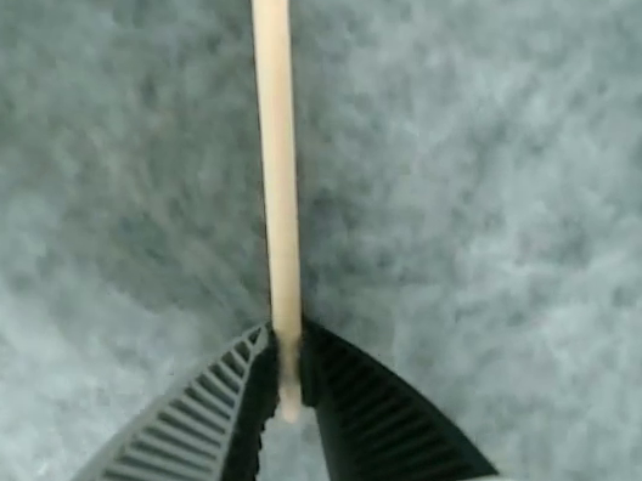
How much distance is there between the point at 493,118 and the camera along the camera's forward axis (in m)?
0.102

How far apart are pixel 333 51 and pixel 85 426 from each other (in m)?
0.100

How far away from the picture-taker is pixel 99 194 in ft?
0.352

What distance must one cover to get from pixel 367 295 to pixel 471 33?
0.176 feet

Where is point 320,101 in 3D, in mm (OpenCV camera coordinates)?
(0, -25, 101)

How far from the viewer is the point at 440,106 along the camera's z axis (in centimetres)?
10.1

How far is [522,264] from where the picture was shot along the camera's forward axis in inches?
4.43

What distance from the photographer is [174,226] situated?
0.360ft

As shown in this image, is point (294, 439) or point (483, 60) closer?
point (483, 60)

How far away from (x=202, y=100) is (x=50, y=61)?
0.087 ft

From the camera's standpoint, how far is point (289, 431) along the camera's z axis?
12.8 cm

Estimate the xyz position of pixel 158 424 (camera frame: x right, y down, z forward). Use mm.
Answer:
(-26, 30, 89)

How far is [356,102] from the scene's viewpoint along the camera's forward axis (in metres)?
0.101

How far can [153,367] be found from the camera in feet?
0.399

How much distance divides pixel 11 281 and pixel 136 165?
37 millimetres

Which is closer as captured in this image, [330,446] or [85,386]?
[330,446]

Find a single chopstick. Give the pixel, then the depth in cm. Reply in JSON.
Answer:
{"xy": [272, 150], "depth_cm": 9.9}

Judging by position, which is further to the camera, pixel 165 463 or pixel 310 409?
pixel 310 409
